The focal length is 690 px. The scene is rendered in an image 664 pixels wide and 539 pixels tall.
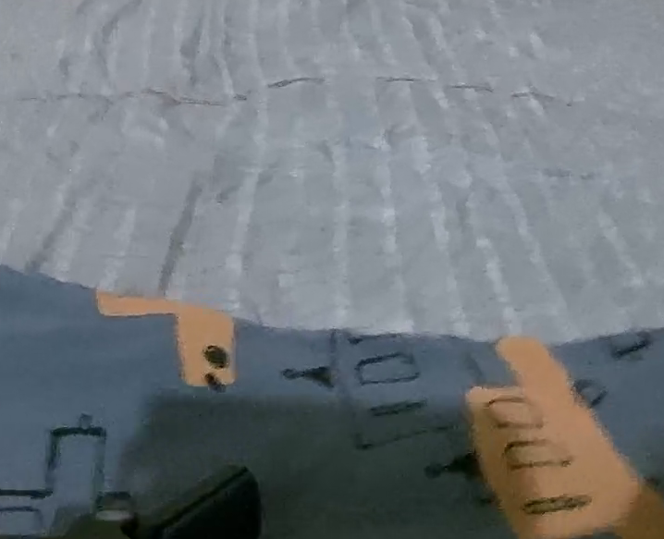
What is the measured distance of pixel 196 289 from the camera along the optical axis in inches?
8.87

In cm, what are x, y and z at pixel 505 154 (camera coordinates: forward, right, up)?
(30.0, 7.7, 5.2)

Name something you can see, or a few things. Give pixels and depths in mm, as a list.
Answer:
- pale blue bedspread (429, 113): 321 mm
- pants (381, 456): 165 mm

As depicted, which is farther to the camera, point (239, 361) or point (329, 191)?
point (329, 191)

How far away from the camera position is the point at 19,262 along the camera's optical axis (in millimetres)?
232

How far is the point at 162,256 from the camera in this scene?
0.237 m

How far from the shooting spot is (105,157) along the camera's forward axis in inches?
11.16

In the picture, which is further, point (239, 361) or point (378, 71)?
point (378, 71)

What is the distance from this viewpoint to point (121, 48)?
0.363m

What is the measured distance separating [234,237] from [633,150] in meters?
0.203

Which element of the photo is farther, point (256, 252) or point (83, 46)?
point (83, 46)

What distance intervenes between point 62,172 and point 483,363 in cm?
19.1

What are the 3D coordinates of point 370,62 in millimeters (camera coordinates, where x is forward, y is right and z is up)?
(356, 17, 110)

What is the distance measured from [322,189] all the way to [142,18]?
20.6 centimetres

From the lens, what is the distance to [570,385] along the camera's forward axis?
7.39 inches

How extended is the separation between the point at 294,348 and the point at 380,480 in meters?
0.051

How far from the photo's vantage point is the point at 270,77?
33.9cm

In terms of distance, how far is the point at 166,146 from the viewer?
0.291 meters
